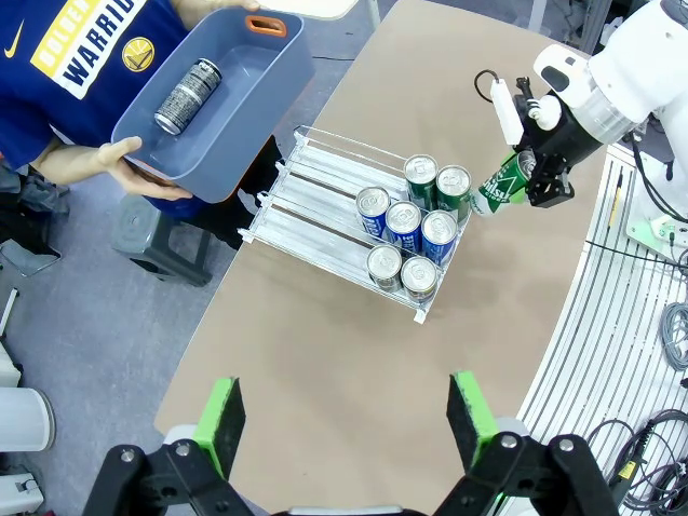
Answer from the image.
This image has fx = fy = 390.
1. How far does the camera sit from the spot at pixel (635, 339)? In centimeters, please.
66.8 cm.
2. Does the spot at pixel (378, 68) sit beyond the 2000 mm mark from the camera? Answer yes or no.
No.
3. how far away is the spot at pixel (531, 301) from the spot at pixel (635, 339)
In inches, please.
13.0 in.
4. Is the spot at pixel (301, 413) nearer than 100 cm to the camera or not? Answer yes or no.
Yes.
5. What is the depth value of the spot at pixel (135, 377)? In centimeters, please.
166.3 cm.
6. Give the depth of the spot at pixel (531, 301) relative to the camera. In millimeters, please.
618 mm.
